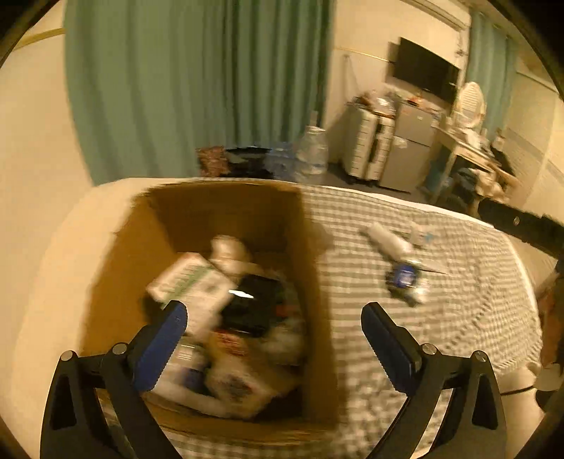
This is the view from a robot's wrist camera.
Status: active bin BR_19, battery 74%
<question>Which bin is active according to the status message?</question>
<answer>The active bin is BR_19.</answer>
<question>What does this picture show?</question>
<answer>It shows a gripper's view of an open cardboard box full of assorted items on a checked cloth in a lived-in room.</answer>
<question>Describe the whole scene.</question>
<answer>An open brown cardboard box holding a jumble of items sits on a checked cloth surface, with a few small things lying beside it. Black gripper fingers reach in from the bottom of the view. Behind are green curtains, a small fridge, a wall-mounted screen and other household belongings.</answer>
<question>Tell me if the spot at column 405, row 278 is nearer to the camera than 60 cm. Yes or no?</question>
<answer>Yes</answer>
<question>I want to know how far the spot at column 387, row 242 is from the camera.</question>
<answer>It's about 36.6 cm away.</answer>
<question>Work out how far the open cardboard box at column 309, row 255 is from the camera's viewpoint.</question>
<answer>20.4 cm, roughly.</answer>
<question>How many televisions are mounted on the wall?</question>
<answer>There is one television on the wall.</answer>
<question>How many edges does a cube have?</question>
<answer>Twelve edges</answer>
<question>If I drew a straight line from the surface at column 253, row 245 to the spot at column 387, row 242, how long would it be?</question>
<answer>~24.7 cm</answer>
